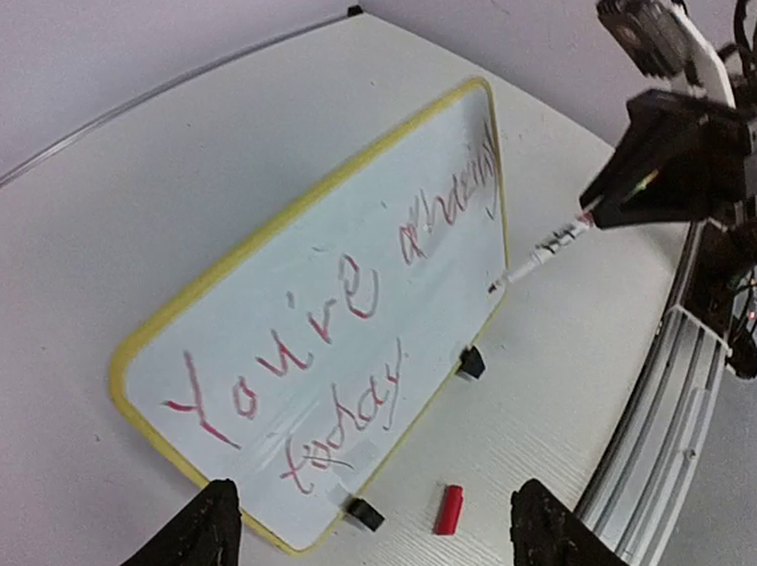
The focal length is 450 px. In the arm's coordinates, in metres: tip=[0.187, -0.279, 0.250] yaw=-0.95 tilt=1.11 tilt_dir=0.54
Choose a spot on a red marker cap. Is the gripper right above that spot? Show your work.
Red marker cap: at (451, 509)
Where the gripper would land: (324, 549)
Error right in the image ≈ 0.095 m
Error up in the image ≈ 0.032 m
Image right, in the arm's axes = (cos(yaw), sin(yaw)) = (cos(-0.95), sin(-0.95)) = (0.582, -0.813)
Image up, in the arm's axes = (-sin(yaw), cos(yaw)) = (0.813, 0.582)
Move = error right × image right + error up × image up = 0.095 × (0.582, -0.813) + 0.032 × (0.813, 0.582) = (0.081, -0.059) m
Target = tip + move = (0.187, -0.279) + (0.081, -0.059) = (0.268, -0.338) m
Distance to move = √(0.081² + (-0.059)²) = 0.100 m
Lined up (within 0.02 m)? 0.100 ≥ 0.02, so no
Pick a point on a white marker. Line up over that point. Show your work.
White marker: at (567, 234)
Where the gripper would land: (324, 549)
Error right in the image ≈ 0.113 m
Error up in the image ≈ 0.146 m
Image right, in the arm's axes = (cos(yaw), sin(yaw)) = (cos(-0.95), sin(-0.95)) = (0.582, -0.813)
Image up, in the arm's axes = (-sin(yaw), cos(yaw)) = (0.813, 0.582)
Move = error right × image right + error up × image up = 0.113 × (0.582, -0.813) + 0.146 × (0.813, 0.582) = (0.184, -0.007) m
Target = tip + move = (0.187, -0.279) + (0.184, -0.007) = (0.371, -0.286) m
Distance to move = √(0.184² + (-0.007)²) = 0.184 m
Lined up to begin with (within 0.02 m)? 0.184 ≥ 0.02, so no
